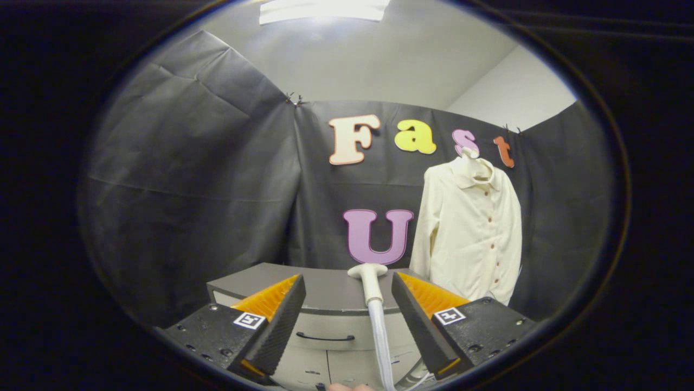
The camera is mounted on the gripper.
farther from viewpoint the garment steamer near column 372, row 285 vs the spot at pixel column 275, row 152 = the spot at pixel column 275, row 152
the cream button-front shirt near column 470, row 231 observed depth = 438 millimetres
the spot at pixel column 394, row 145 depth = 857 millimetres
